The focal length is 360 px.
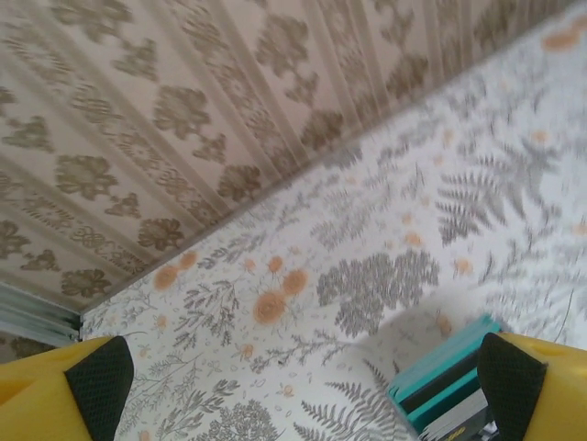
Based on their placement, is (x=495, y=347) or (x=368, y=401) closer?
(x=495, y=347)

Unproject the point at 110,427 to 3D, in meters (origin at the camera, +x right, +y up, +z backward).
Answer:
(-0.045, -0.050, -0.086)

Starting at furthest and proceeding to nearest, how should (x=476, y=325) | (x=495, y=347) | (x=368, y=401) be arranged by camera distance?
(x=368, y=401) > (x=476, y=325) > (x=495, y=347)

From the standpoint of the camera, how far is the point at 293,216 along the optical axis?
1.569 feet

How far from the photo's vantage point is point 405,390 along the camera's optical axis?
250 mm

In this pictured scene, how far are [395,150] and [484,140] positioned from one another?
4.13 inches

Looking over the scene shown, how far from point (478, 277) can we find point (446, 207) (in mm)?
88

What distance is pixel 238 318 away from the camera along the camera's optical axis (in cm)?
42.5

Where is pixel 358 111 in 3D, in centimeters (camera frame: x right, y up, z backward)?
(8.8, 15.7, -51.1)

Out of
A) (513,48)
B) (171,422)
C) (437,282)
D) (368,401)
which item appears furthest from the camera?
(513,48)

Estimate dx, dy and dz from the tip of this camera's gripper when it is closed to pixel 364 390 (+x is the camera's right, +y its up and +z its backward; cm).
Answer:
(6.1, -12.2, -23.4)

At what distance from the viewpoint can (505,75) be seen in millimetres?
464

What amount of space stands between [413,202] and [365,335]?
163mm

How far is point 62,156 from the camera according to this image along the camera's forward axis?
406 mm

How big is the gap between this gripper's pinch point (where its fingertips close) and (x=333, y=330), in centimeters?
29.1

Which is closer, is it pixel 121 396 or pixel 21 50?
pixel 121 396

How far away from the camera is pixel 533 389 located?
0.073 metres

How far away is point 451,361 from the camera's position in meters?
0.250

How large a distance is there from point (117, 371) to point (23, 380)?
0.022 m

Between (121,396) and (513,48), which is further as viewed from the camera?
(513,48)

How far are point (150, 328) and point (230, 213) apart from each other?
195 millimetres

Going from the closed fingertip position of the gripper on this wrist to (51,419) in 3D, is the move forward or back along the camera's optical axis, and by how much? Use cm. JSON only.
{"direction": "back", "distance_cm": 2.7}

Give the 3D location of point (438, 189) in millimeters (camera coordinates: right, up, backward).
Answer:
(164, 36, -412)

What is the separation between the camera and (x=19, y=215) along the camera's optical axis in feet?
1.419

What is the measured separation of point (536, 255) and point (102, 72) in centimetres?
46.5

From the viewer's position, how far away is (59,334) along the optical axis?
534 millimetres

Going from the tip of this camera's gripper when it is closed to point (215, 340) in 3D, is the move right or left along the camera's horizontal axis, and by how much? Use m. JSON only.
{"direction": "left", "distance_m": 0.097}
